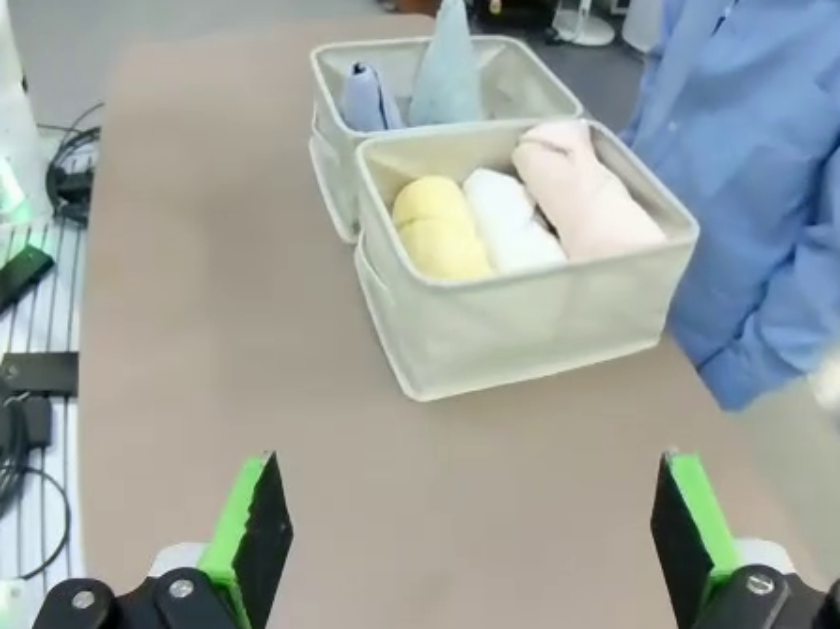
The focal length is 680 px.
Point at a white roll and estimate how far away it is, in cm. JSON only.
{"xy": [510, 218], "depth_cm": 68.9}
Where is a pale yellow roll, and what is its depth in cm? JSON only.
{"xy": [440, 226], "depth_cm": 67.1}
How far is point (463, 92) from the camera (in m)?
0.801
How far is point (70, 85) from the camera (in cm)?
264.5
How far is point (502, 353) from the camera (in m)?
0.596
